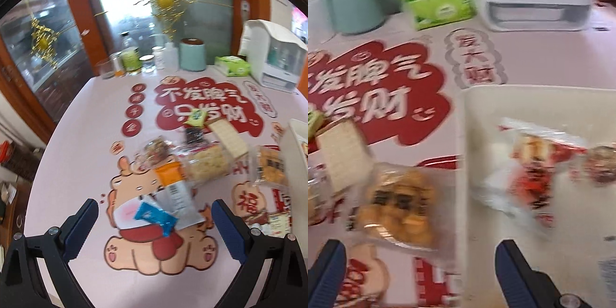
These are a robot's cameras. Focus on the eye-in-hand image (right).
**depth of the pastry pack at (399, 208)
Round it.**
24 centimeters

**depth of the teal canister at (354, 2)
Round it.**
49 centimeters

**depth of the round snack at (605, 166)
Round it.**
28 centimeters

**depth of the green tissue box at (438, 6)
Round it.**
51 centimeters

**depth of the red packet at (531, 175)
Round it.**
25 centimeters

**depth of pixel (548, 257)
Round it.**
25 centimeters

